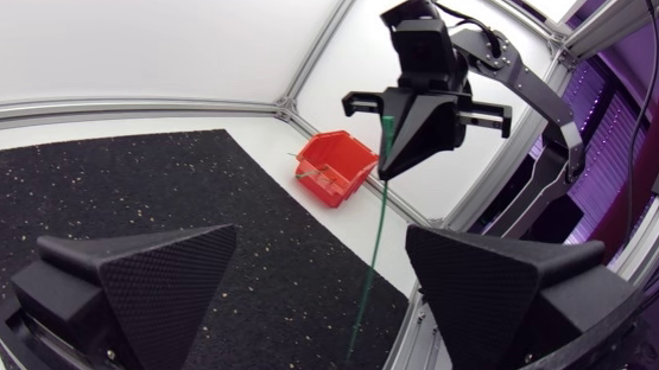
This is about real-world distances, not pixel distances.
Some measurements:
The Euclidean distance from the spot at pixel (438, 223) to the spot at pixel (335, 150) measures 40.3 cm.
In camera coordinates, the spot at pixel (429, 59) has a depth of 20.2 cm.
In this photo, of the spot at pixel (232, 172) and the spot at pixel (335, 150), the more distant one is the spot at pixel (335, 150).
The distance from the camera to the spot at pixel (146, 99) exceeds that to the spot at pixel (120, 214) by 19.9 cm.
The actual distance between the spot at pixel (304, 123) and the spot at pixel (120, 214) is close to 73.7 cm.
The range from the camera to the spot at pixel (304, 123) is 94.8 cm.
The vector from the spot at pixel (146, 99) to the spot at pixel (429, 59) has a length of 58.6 cm.
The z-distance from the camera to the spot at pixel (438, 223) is 80.5 cm.
